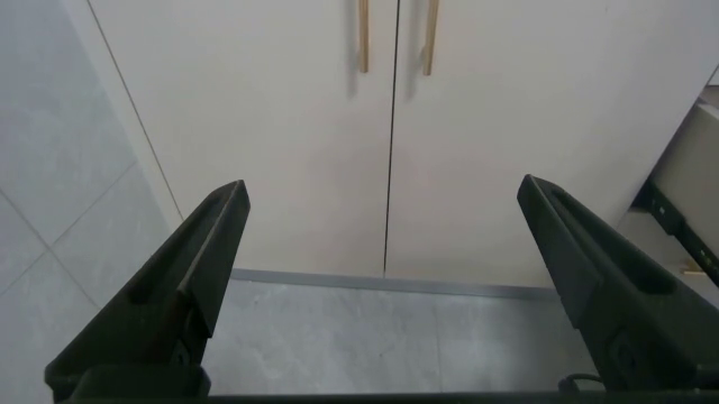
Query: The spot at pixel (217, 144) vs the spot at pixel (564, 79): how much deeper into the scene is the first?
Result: From the viewpoint, the spot at pixel (217, 144) is farther than the spot at pixel (564, 79) by approximately 10.8 centimeters.
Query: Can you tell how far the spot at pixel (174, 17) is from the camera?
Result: By my estimate, the spot at pixel (174, 17) is 46.8 centimeters from the camera.
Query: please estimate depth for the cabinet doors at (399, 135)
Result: The z-distance from the camera to the cabinet doors at (399, 135) is 55.2 centimeters.
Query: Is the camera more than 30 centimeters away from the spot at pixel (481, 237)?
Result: Yes.
